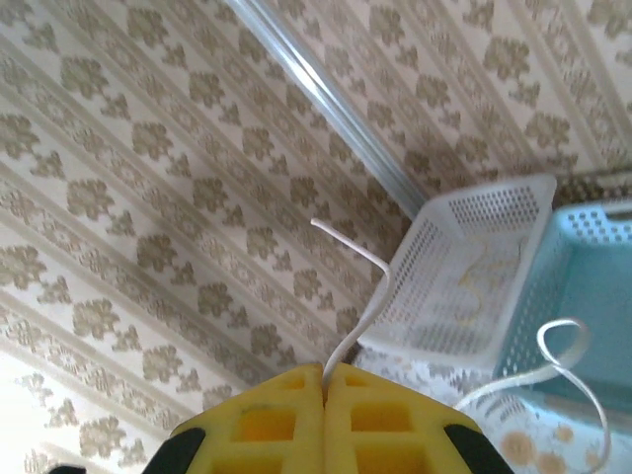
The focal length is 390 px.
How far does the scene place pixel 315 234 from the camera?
82.3 cm

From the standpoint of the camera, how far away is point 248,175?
75.0 cm

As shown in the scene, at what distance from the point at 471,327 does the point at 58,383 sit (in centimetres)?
66.3

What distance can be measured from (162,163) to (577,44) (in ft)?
2.096

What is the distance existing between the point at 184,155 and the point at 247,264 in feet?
0.760

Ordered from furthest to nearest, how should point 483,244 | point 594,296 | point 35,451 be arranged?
point 483,244 > point 35,451 > point 594,296

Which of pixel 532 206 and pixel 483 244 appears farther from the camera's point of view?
pixel 483 244

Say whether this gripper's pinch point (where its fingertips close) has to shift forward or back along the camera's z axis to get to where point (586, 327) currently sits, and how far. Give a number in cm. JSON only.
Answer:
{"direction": "forward", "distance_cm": 40.4}

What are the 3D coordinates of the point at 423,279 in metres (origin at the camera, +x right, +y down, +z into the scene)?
(0.202, 0.084, 0.747)

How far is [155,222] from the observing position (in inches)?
26.28

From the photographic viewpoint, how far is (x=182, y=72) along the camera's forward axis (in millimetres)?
689

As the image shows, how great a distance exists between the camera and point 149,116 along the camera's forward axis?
0.663 m

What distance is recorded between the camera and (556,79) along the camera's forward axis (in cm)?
52.5

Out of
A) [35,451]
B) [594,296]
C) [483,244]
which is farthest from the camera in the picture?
[483,244]

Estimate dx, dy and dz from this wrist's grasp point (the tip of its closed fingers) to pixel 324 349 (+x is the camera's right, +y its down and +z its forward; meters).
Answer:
(0.011, 0.206, 0.738)

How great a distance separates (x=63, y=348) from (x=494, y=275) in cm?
72.0

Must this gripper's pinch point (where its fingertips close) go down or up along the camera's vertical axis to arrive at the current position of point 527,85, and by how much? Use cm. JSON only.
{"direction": "up", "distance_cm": 25.6}

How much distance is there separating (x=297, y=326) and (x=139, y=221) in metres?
0.367

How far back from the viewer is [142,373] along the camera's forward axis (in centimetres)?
65.5

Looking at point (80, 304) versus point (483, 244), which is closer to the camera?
point (80, 304)

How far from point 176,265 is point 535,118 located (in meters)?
0.639

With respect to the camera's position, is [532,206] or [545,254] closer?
[545,254]

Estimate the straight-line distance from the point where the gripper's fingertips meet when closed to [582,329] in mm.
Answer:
536

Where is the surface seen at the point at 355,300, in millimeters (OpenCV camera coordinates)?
(82, 144, 872)

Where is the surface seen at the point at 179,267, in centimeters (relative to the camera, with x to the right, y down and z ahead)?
(-24.9, 5.4, 68.7)

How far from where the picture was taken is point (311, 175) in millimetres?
817

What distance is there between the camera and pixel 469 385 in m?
0.567
